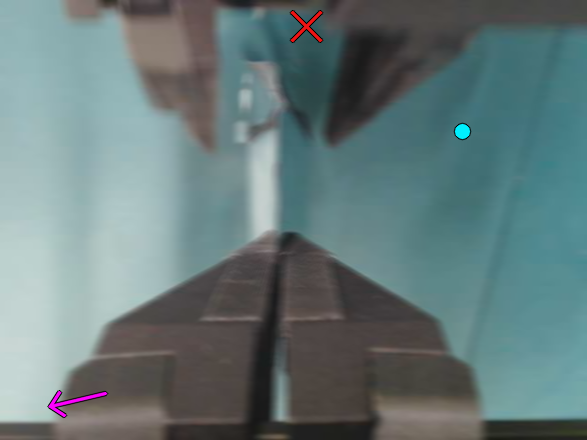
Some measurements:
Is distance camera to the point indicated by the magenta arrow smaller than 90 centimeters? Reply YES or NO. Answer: YES
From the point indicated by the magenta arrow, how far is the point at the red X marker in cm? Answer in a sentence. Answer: Measured in 3D, the distance from the point indicated by the magenta arrow to the point at the red X marker is 26.9 centimeters.
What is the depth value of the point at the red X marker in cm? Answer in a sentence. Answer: The camera is separated from the point at the red X marker by 28.5 centimeters.
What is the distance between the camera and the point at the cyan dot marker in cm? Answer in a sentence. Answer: The point at the cyan dot marker sits 32.4 centimeters from the camera.
